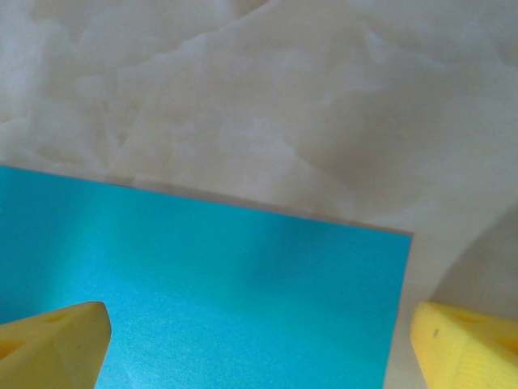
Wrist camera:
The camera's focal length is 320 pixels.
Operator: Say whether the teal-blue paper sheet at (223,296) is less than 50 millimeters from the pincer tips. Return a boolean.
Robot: True
